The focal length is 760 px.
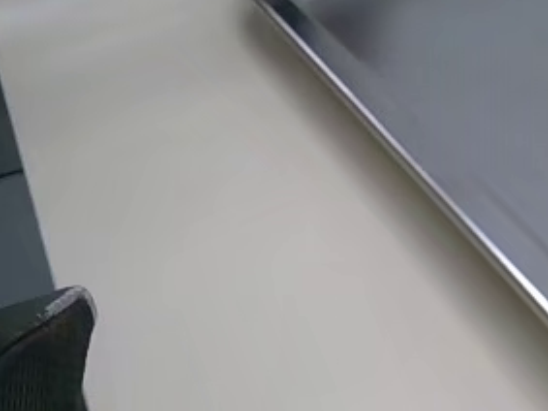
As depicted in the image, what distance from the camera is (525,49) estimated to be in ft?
0.875

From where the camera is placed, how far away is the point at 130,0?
331mm

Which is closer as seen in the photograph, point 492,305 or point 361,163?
point 492,305

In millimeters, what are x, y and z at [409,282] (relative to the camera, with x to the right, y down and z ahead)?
(34, 19, 190)

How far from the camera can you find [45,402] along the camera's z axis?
0.272ft

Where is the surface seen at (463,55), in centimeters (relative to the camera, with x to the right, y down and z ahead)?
(6.7, -5.3, 26.9)

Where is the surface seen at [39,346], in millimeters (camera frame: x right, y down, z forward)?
(-26, 15, 83)

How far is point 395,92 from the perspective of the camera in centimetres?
25.5

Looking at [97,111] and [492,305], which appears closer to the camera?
[492,305]

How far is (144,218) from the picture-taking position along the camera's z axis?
222 millimetres

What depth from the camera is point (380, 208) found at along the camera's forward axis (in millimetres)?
212

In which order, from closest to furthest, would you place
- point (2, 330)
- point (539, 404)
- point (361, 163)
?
point (2, 330) → point (539, 404) → point (361, 163)

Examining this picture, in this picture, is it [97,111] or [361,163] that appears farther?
[97,111]

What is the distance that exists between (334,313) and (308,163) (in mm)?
61

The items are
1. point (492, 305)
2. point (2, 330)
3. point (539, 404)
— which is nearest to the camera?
point (2, 330)

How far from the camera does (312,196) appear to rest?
0.220 metres

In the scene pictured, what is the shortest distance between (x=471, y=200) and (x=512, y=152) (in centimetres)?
4.9

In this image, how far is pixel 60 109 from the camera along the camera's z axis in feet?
0.894

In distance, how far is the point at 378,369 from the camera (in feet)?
0.560

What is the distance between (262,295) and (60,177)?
0.282ft

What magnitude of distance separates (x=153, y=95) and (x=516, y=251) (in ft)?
0.485

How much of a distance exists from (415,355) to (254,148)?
9.5 centimetres

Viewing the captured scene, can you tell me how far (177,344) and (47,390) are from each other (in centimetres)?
10.1
